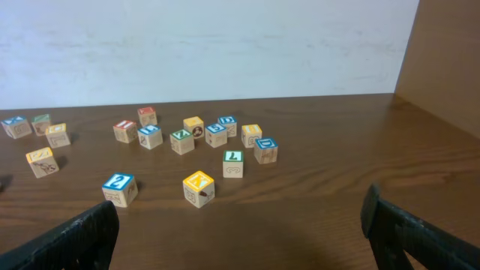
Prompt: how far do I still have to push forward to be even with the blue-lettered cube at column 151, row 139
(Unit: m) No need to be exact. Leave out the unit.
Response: 0.31

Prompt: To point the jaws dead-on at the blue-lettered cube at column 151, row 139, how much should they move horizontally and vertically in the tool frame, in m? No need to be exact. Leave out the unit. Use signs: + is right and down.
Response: -0.15, 0.11

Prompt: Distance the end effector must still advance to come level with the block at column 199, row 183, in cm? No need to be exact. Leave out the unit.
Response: 19

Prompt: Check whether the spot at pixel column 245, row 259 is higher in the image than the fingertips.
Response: no

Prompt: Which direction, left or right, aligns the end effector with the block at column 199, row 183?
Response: left

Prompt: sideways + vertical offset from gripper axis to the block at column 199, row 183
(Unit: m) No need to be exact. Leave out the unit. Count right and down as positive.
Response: -0.05, 0.12

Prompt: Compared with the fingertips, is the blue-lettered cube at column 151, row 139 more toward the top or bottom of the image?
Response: top

